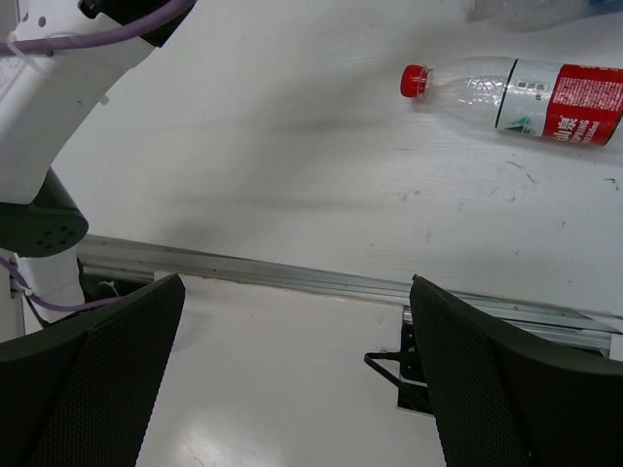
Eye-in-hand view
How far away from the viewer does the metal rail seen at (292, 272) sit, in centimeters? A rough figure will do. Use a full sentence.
The metal rail seen at (292, 272) lies at roughly 52 cm from the camera.

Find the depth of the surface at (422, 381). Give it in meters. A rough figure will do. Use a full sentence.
The distance between the lens and the surface at (422, 381) is 0.45 m.

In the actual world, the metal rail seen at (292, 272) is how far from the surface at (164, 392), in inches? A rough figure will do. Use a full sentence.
Taking depth into account, the metal rail seen at (292, 272) and the surface at (164, 392) are 13 in apart.

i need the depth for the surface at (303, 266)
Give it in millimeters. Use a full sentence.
The camera sees the surface at (303, 266) at a depth of 508 mm.

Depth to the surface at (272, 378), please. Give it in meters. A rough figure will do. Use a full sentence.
The surface at (272, 378) sits 0.55 m from the camera.

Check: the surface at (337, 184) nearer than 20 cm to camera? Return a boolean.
False

